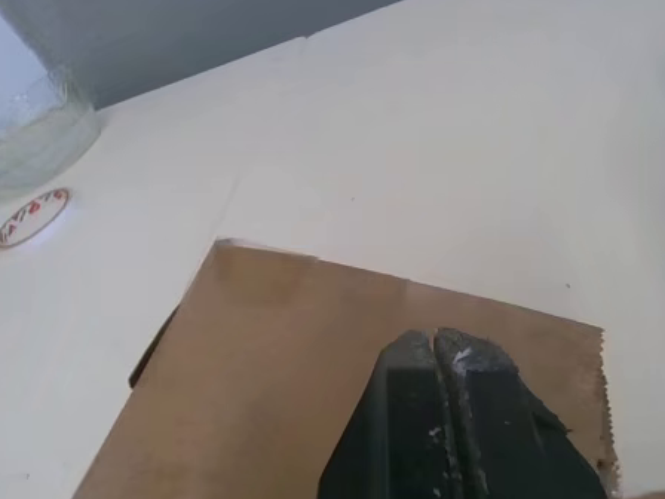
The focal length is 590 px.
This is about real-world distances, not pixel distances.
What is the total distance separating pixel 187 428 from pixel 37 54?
787 mm

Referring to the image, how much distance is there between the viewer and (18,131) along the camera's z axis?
60.8cm

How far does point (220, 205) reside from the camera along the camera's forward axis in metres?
0.427

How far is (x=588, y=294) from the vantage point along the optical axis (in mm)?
228

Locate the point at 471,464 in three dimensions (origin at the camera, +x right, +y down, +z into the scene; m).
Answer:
(0.015, 0.023, 0.059)

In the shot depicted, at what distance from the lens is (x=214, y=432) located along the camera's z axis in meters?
0.116

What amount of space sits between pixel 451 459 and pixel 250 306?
3.32 inches

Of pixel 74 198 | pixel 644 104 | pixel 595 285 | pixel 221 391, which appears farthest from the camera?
pixel 74 198

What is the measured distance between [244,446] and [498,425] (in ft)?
0.207

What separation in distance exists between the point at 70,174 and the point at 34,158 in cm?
3.9

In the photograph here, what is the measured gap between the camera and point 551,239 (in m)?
0.260

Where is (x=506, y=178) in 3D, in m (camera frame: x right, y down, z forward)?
(0.092, -0.037, 0.305)

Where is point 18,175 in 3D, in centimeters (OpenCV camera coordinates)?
(-31.6, -7.3, 62.7)

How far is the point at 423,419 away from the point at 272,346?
0.217ft

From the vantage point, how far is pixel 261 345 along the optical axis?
0.128m

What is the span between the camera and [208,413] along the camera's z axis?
0.393 ft

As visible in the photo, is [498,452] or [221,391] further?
[221,391]

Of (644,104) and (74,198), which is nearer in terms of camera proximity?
(644,104)

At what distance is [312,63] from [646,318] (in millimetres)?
419

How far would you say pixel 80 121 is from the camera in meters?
0.649

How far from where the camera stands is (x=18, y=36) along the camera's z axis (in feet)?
2.503

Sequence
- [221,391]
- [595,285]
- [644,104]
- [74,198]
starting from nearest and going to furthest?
1. [221,391]
2. [595,285]
3. [644,104]
4. [74,198]
